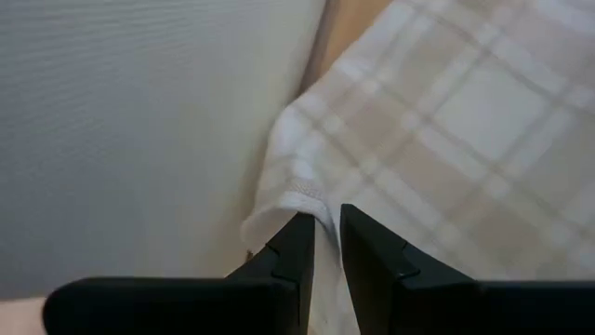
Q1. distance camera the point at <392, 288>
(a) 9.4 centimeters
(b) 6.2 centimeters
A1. (b)

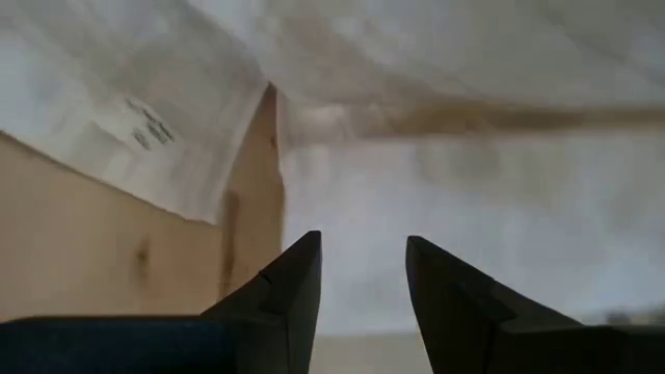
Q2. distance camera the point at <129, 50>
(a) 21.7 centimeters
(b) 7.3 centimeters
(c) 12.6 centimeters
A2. (a)

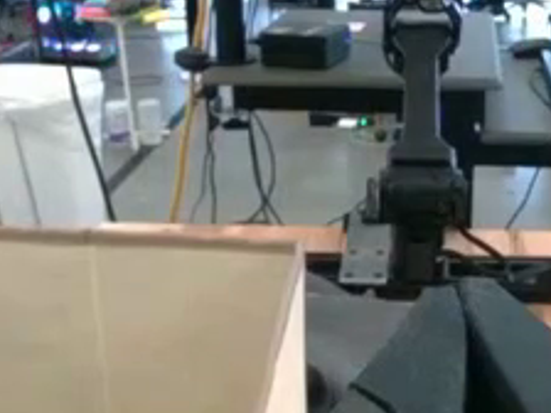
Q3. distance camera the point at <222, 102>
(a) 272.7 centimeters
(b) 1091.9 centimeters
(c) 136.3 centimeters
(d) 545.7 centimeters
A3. (c)

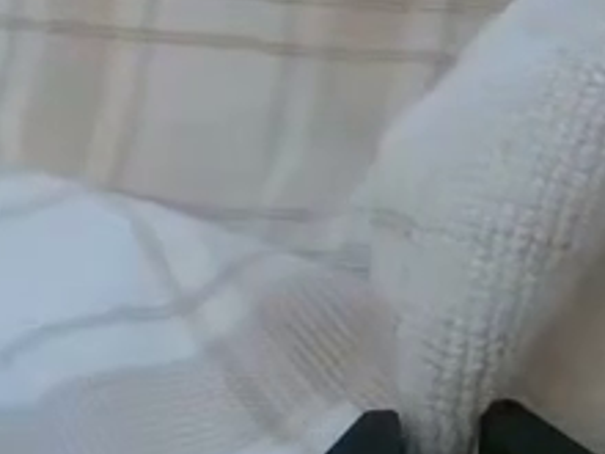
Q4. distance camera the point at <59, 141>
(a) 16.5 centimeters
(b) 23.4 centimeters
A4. (b)

